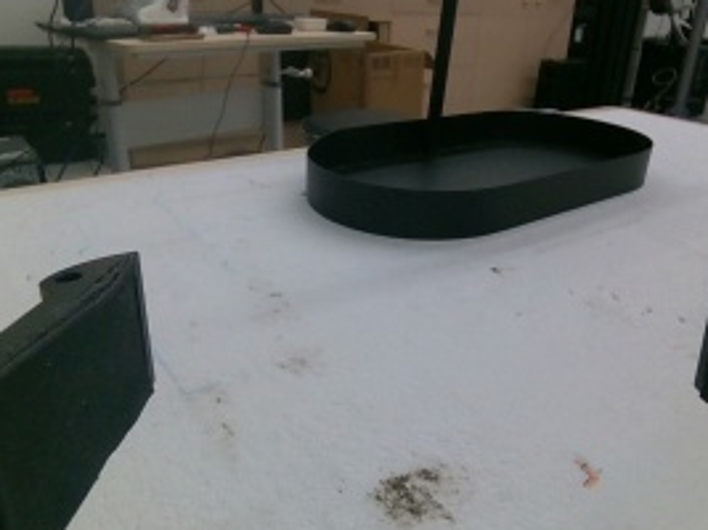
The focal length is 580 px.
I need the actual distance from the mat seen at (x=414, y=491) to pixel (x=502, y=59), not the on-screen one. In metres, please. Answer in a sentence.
Measured in 3D, the distance from the mat seen at (x=414, y=491) to pixel (x=502, y=59) is 3.435 metres.
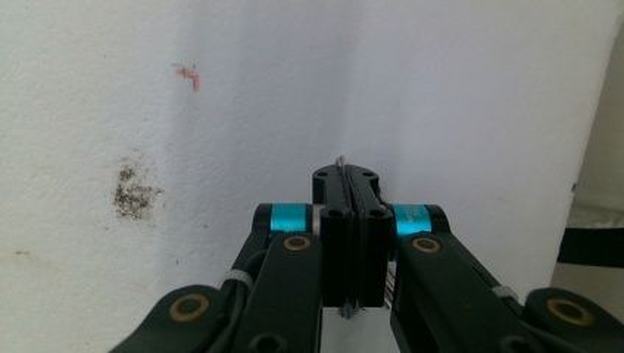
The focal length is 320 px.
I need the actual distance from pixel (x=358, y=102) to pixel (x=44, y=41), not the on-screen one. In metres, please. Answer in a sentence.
Measured in 3D, the distance from pixel (x=358, y=102) to pixel (x=44, y=41) is 0.126 metres.
